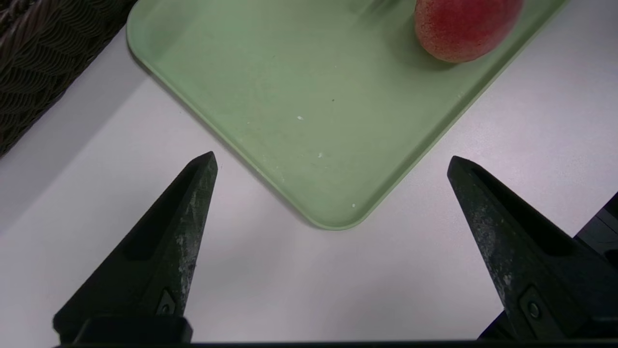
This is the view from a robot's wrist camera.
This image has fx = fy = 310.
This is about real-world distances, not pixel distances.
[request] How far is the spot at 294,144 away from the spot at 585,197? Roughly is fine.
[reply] about 25 cm
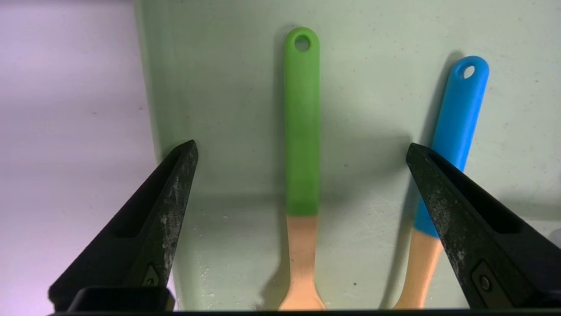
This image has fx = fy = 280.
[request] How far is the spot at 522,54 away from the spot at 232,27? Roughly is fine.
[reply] about 12 cm
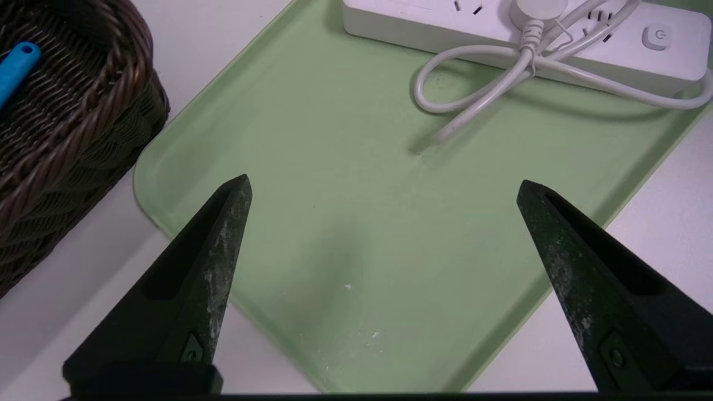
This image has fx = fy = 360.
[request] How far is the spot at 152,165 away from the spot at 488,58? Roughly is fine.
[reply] about 25 cm
